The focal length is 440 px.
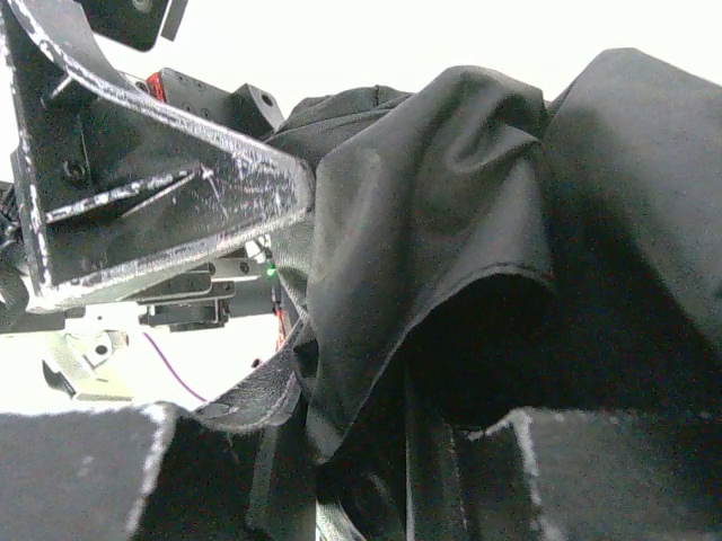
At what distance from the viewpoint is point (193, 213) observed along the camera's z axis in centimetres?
13.2

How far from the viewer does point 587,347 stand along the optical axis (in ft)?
0.340

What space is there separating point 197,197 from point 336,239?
0.055 metres

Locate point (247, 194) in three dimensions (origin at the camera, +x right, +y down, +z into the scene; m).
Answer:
(-0.033, -0.021, 0.123)

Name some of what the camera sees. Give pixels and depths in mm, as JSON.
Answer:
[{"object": "umbrella", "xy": [451, 225], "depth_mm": 98}]

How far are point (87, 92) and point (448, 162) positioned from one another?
11.7 centimetres

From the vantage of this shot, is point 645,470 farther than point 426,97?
No

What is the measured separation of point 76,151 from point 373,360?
12.1 cm

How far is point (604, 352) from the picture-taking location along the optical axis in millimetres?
102

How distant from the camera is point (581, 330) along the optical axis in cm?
10.4

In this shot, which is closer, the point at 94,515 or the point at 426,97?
the point at 94,515

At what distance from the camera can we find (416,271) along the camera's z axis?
98 mm

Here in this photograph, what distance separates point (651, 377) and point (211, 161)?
0.412ft

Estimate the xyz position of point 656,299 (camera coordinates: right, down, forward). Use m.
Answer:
(0.062, 0.006, 0.093)

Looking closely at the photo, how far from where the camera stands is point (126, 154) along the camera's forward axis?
140mm

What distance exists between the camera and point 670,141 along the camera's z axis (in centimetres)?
9.4

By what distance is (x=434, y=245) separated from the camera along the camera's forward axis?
0.322 feet

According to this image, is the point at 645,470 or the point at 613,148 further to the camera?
the point at 613,148
